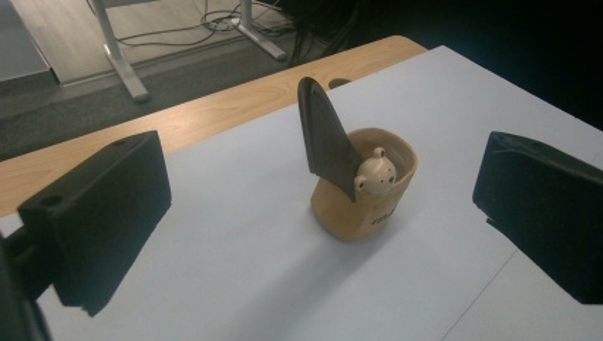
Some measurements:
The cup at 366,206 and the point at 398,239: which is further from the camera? point at 398,239
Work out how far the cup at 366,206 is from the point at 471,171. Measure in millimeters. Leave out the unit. 201
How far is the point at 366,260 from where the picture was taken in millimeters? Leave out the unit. 281
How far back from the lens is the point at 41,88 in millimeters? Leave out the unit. 1297
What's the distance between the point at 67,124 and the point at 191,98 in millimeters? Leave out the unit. 480
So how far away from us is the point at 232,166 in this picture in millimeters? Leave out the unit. 335
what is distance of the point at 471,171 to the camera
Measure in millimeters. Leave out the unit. 374
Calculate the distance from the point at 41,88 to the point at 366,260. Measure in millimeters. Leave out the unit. 1600
